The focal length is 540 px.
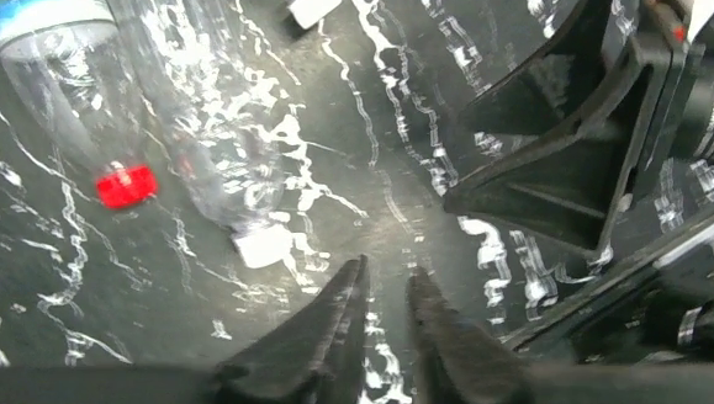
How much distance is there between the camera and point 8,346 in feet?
1.140

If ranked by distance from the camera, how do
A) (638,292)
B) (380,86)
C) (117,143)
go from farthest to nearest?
(638,292), (380,86), (117,143)

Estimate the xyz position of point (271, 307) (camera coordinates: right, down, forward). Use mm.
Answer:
(-62, 78, 397)

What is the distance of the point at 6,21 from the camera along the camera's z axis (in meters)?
0.286

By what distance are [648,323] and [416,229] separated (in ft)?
0.856

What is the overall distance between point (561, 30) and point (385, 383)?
0.294m

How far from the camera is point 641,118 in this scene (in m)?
0.202

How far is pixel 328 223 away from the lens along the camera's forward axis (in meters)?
0.405

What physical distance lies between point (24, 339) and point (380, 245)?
0.246 m

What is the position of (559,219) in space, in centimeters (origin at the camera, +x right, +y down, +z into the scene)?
(9.8, 0.9, 25.2)

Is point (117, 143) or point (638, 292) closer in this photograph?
point (117, 143)

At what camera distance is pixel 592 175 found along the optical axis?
0.232 m

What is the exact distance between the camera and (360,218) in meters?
0.413

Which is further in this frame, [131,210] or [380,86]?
[380,86]

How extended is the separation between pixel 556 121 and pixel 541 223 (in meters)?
0.097

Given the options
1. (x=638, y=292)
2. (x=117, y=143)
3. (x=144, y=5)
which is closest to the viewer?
(x=117, y=143)

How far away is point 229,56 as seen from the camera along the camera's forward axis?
1.233ft

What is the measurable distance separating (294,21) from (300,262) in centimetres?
17.6

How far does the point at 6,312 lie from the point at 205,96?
0.185m

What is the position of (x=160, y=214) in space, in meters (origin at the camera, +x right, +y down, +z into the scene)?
(-0.132, 0.009, 0.370)

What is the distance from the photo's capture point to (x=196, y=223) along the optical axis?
378 millimetres

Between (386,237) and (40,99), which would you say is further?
(386,237)

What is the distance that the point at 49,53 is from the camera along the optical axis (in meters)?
0.294
